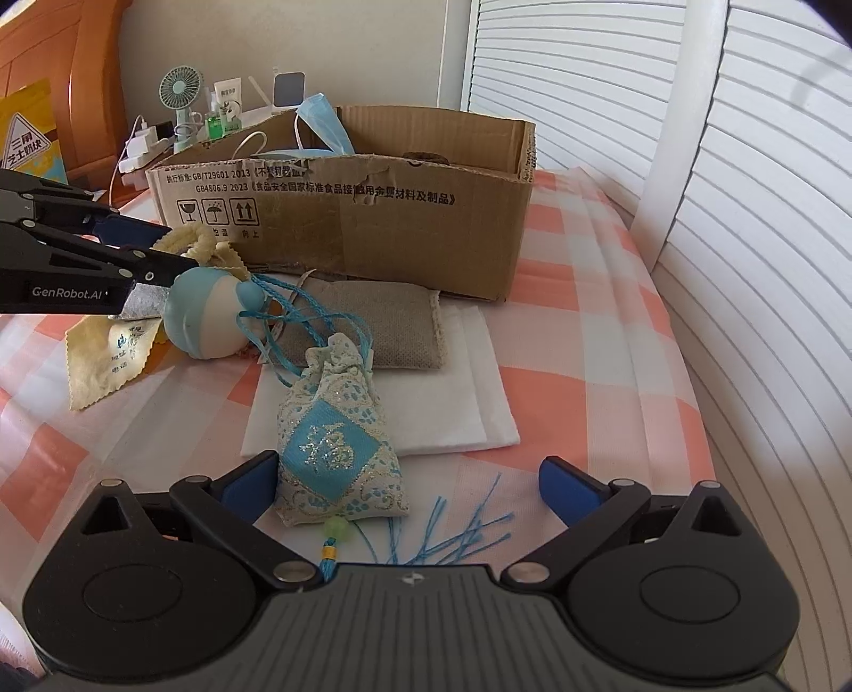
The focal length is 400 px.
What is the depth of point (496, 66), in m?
0.66
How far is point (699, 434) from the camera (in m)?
0.17
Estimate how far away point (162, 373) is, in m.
0.18
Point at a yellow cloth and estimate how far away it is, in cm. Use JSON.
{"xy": [107, 357], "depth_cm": 19.1}
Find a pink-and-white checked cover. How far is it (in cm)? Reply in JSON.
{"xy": [586, 415], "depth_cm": 17.3}
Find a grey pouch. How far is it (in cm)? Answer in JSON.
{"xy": [373, 321], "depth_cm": 19.4}
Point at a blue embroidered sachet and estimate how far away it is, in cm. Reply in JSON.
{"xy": [336, 453], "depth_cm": 13.4}
